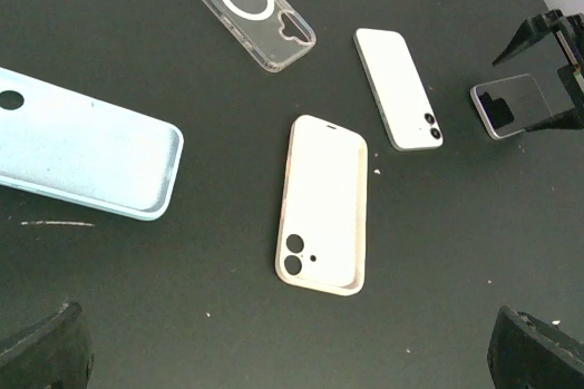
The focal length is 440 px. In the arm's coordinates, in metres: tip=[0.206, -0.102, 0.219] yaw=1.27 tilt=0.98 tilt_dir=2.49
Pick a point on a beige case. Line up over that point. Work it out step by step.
Beige case: at (322, 206)
Going straight down, the gripper lands at: (135, 369)
Gap right in the picture ≈ 0.132 m
Gap up in the picture ≈ 0.131 m
Picture right, in the arm's axes = (cos(yaw), sin(yaw)) = (cos(1.27), sin(1.27)) = (0.296, 0.955)
Picture up, in the arm's axes = (-sin(yaw), cos(yaw)) = (-0.955, 0.296)
Move = gap right · picture right + gap up · picture up = 0.132 · (0.296, 0.955) + 0.131 · (-0.955, 0.296) = (-0.086, 0.165) m
Goal = tip + move = (0.206, -0.102) + (-0.086, 0.165) = (0.120, 0.063) m
Distance to move = √((-0.086)² + 0.165²) = 0.186 m
Already lined up (within 0.02 m)? 0.186 ≥ 0.02, so no
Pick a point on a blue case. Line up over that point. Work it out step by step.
Blue case: at (52, 139)
Going straight down, the gripper lands at: (135, 369)
Gap right in the picture ≈ -0.077 m
Gap up in the picture ≈ 0.140 m
Picture right, in the arm's axes = (cos(yaw), sin(yaw)) = (cos(1.27), sin(1.27)) = (0.296, 0.955)
Picture up, in the arm's axes = (-sin(yaw), cos(yaw)) = (-0.955, 0.296)
Move = gap right · picture right + gap up · picture up = -0.077 · (0.296, 0.955) + 0.140 · (-0.955, 0.296) = (-0.156, -0.032) m
Goal = tip + move = (0.206, -0.102) + (-0.156, -0.032) = (0.050, -0.134) m
Distance to move = √((-0.156)² + (-0.032)²) = 0.159 m
Already lined up (within 0.02 m)? 0.159 ≥ 0.02, so no
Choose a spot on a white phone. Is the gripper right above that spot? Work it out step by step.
White phone: at (398, 88)
Going straight down, the gripper lands at: (135, 369)
Gap right in the picture ≈ 0.226 m
Gap up in the picture ≈ 0.283 m
Picture right, in the arm's axes = (cos(yaw), sin(yaw)) = (cos(1.27), sin(1.27)) = (0.296, 0.955)
Picture up, in the arm's axes = (-sin(yaw), cos(yaw)) = (-0.955, 0.296)
Move = gap right · picture right + gap up · picture up = 0.226 · (0.296, 0.955) + 0.283 · (-0.955, 0.296) = (-0.203, 0.300) m
Goal = tip + move = (0.206, -0.102) + (-0.203, 0.300) = (0.003, 0.198) m
Distance to move = √((-0.203)² + 0.300²) = 0.362 m
Lined up (within 0.02 m)? 0.362 ≥ 0.02, so no
